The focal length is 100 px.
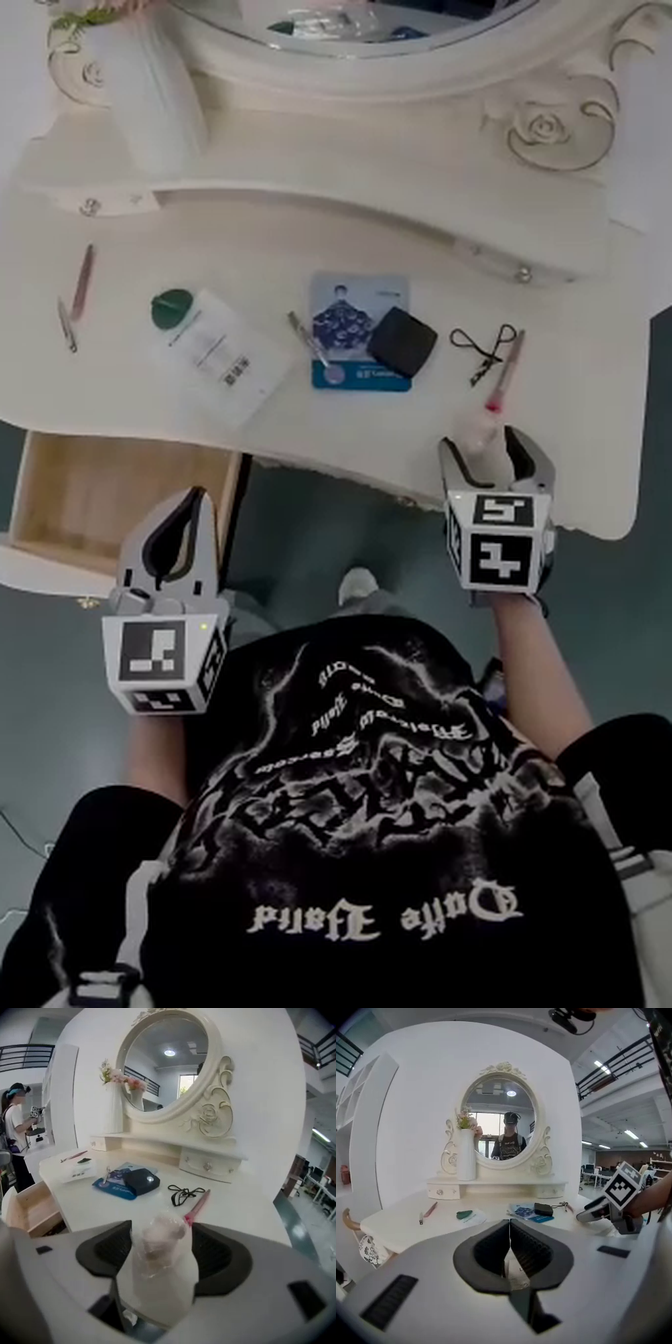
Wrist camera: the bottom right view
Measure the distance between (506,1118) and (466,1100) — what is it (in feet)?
0.876

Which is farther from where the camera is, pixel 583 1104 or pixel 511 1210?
pixel 583 1104

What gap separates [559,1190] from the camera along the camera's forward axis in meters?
0.484

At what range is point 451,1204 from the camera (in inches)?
15.49

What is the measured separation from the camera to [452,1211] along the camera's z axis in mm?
332

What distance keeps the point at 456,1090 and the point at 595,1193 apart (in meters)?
4.946

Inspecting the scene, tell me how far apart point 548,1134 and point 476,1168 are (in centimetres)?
47.8

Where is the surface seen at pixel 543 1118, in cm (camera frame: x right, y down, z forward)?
(23.7, -35.5, 53.0)

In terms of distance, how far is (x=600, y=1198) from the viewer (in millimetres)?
223

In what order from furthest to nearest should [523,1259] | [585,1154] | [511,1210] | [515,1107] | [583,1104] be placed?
[585,1154] > [583,1104] > [515,1107] > [511,1210] > [523,1259]

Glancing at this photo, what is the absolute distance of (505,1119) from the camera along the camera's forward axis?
54.7 centimetres

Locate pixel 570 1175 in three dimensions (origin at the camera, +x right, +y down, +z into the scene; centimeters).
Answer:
(48.4, -0.6, 63.4)

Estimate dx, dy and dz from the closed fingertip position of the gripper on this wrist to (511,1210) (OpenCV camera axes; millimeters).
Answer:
(13, 77, 253)

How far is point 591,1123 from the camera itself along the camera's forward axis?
2286mm

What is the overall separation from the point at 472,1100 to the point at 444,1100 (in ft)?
0.555

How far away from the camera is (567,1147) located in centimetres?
59.8

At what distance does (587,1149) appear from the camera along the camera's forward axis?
4072 millimetres

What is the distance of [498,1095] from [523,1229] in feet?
2.292

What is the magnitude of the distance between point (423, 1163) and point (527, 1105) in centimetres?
74.0

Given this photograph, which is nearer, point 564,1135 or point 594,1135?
point 564,1135

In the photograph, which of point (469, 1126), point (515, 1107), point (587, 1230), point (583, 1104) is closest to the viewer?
point (587, 1230)

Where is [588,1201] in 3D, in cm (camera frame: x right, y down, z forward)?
(43.8, 13.9, 41.0)

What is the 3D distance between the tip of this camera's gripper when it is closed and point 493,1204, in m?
0.316

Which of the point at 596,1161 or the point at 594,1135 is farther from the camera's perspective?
the point at 596,1161

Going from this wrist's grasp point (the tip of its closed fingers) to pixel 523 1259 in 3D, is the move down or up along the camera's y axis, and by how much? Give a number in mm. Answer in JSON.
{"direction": "down", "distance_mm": 31}

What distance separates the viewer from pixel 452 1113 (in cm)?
47.2

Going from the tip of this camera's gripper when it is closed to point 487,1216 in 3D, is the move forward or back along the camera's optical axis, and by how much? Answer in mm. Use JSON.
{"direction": "forward", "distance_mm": 207}
